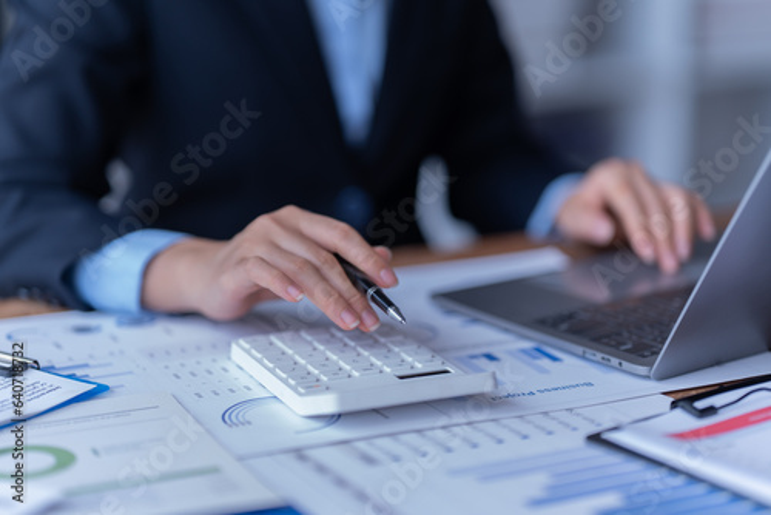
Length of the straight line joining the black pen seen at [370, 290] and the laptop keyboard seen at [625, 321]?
about 0.7 ft

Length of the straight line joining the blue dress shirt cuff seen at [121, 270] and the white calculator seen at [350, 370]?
about 1.0 ft

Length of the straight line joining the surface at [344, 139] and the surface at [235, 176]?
about 0.4 ft

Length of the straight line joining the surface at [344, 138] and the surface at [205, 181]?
about 0.5 ft

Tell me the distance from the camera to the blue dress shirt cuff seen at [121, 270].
about 3.7 ft

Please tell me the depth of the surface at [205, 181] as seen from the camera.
about 4.6 ft

